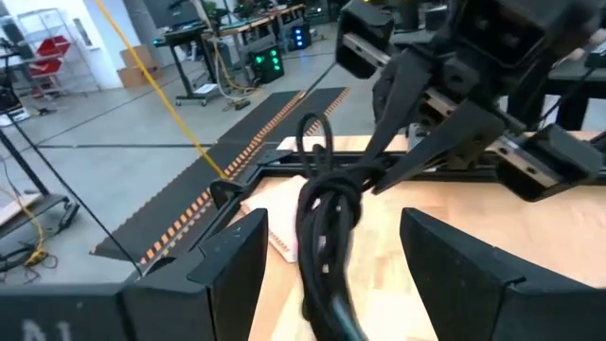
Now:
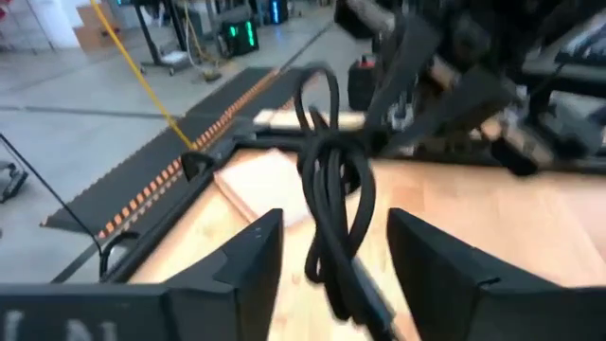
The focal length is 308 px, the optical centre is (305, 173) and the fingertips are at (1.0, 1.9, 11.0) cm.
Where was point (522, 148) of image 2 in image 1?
[525, 172]
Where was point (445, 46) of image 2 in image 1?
[437, 81]
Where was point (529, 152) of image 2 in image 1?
[532, 175]
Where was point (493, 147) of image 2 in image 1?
[498, 171]
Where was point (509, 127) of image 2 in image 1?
[509, 153]
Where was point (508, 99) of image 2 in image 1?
[501, 130]
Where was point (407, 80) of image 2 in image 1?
[402, 114]
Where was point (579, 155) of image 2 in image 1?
[585, 178]
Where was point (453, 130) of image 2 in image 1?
[452, 157]
